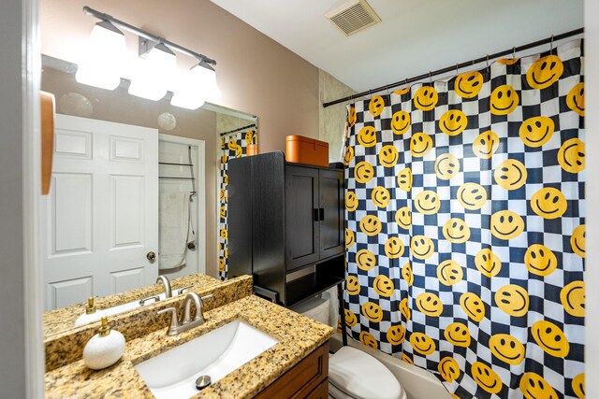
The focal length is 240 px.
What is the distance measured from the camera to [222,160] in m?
1.28

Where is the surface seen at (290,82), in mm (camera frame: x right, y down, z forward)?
(-65, -859, 1753)

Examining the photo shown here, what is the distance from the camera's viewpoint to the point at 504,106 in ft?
4.34

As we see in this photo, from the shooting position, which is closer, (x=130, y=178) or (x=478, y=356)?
(x=130, y=178)

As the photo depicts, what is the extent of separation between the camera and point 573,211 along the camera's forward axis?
3.76 feet

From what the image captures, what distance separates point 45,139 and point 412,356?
2.08 m

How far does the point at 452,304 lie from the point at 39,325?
1823 millimetres

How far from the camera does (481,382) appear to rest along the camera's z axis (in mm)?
1379

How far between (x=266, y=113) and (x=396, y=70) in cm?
121

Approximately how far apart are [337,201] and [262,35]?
3.98 ft

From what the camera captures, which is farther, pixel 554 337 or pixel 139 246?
pixel 554 337

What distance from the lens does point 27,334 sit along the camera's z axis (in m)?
0.29

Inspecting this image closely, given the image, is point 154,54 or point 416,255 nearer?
point 154,54

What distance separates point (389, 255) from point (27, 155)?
1811 millimetres

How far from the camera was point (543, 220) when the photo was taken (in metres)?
1.22

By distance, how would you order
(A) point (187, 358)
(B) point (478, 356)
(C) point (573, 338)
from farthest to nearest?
(B) point (478, 356), (C) point (573, 338), (A) point (187, 358)

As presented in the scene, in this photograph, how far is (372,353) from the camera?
179cm

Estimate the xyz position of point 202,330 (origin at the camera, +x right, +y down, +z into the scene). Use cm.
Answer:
(-39, 52, 96)

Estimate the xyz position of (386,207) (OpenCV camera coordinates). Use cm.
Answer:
(63, 6, 174)

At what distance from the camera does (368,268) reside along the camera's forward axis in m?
1.82

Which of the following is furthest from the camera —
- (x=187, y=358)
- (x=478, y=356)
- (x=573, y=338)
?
(x=478, y=356)

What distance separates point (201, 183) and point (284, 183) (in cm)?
41

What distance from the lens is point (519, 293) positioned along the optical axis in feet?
4.18
